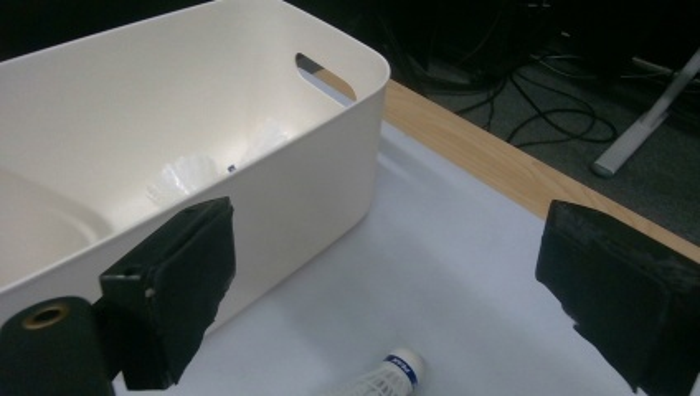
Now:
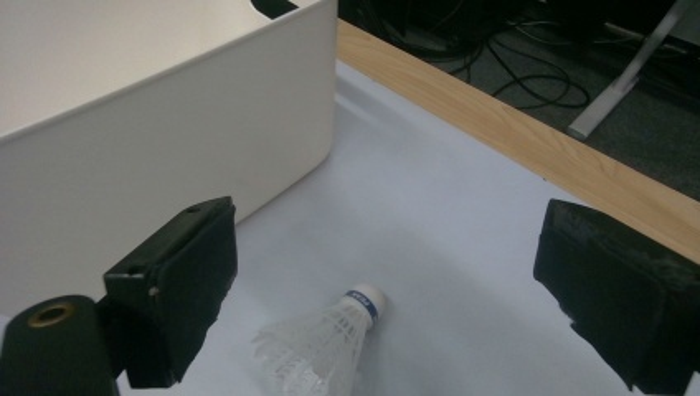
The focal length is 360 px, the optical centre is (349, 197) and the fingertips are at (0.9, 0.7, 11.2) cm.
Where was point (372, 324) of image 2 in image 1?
[412, 389]
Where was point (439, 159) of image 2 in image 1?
[472, 217]
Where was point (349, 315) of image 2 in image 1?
[391, 383]
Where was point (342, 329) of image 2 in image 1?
out of view
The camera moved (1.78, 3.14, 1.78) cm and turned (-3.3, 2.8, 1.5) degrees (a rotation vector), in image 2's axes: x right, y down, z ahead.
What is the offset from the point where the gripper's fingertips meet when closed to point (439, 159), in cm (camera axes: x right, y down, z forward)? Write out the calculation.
In image 1: (472, 217)
Lens distortion: small
With the camera's turn undone = (472, 217) rotated by (3.3, -2.8, -1.5) degrees = (453, 193)
Disparity in y = 193 − 159 = 34 px
Pixels from centre = 193 − 197 = -4 px
Depth = (focal length × move down − pixels from centre × move ahead) / disparity = (360 × 3.14 − (-4) × 1.78) / 34 = (1130.4 − (-7.12)) / 34 = 1137.52 / 34 = 33.5 cm
Right of the camera = (x − centre x) × depth / focal length = (439 − 349) × 33.5 / 360 = 8.4 cm
Down from the camera = (y − centre y) × depth / focal length = (159 − 197) × 33.5 / 360 = -3.5 cm
From the fingertips = (right, down, depth) − fingertips = (8.4, -3.5, 33.5) − (0.9, 0.7, 11.2) = (7.5, -4.2, 22.3) cm
Would the fingertips close on that exact spot? no
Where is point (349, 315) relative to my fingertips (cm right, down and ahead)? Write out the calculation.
In image 1: (391, 383)
Lens distortion: small
With the camera's turn undone = (391, 383) rotated by (3.3, -2.8, -1.5) degrees = (377, 356)
Disparity in y = 356 − 315 = 41 px
Pixels from centre = 356 − 197 = 159 px
Depth = (focal length × move down − pixels from centre × move ahead) / disparity = (360 × 3.14 − 159 × 1.78) / 41 = (1130.4 − 283.02) / 41 = 847.38 / 41 = 20.7 cm
Right of the camera = (x − centre x) × depth / focal length = (349 − 349) × 20.7 / 360 = 0.0 cm
Down from the camera = (y − centre y) × depth / focal length = (315 − 197) × 20.7 / 360 = 6.8 cm
From the fingertips = (right, down, depth) − fingertips = (0.0, 6.8, 20.7) − (0.9, 0.7, 11.2) = (-0.9, 6.1, 9.5) cm
Would the fingertips close on that exact spot? no
